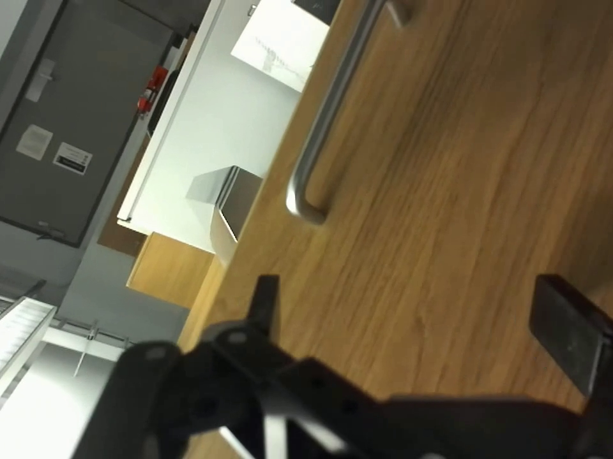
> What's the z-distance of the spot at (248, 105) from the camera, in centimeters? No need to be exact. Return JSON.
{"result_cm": 204}
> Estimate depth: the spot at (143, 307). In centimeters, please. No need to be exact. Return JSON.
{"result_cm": 427}
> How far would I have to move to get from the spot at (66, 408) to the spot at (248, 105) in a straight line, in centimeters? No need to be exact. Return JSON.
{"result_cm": 287}
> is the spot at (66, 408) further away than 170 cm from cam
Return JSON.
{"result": true}
